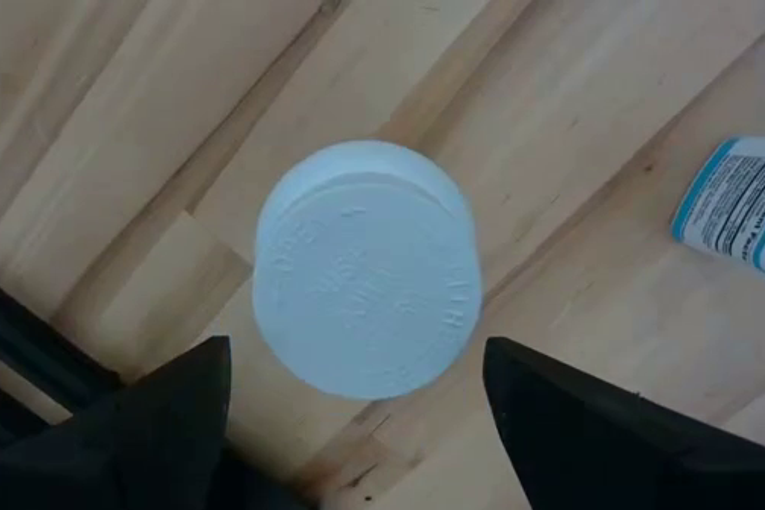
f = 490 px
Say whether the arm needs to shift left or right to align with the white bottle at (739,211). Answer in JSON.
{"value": "right"}
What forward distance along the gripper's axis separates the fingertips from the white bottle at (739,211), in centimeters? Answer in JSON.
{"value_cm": 8.7}
